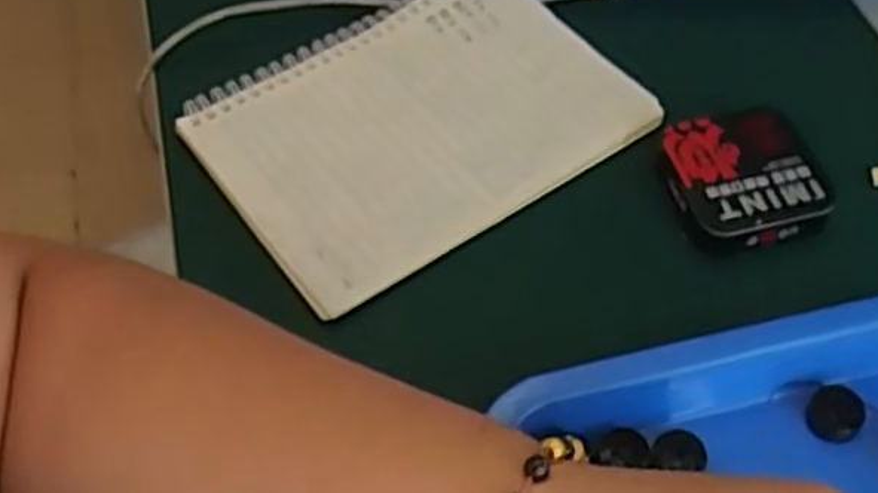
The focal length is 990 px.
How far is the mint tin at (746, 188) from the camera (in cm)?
47.2
